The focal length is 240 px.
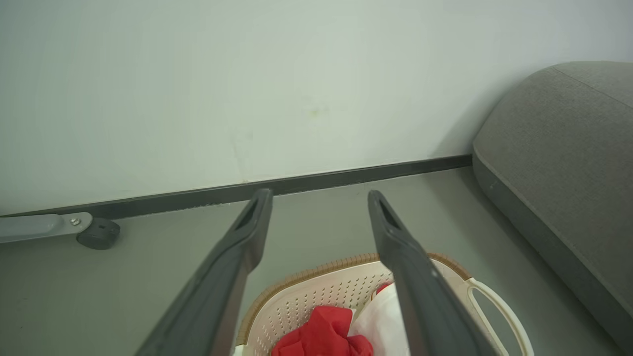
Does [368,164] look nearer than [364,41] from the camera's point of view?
No

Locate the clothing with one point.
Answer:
(321, 333)

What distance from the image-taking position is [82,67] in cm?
28.2

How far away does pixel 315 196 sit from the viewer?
56.1 cm

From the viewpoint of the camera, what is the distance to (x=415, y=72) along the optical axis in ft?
1.366

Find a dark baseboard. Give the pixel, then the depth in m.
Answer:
[321, 180], 0.556 m

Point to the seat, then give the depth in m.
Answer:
(558,149), 0.388 m

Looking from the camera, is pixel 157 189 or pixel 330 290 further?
pixel 157 189

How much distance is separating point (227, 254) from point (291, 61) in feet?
1.146

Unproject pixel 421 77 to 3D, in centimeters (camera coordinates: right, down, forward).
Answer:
(18.4, -20.3, 42.7)

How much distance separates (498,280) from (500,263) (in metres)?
0.042

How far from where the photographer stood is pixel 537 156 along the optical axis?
42.0 cm

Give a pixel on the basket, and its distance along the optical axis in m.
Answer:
(316, 292), 0.318 m

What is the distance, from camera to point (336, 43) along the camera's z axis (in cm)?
34.8

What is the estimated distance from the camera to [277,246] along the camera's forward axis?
1.536 ft

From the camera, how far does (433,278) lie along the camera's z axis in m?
0.068

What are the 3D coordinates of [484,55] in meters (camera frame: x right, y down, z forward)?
(0.303, -0.247, 0.422)

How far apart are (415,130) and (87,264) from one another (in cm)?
70.0

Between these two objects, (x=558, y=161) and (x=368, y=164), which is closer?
(x=558, y=161)

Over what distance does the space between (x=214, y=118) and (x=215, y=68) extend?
8.1cm

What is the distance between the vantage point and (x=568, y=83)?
1.248 ft
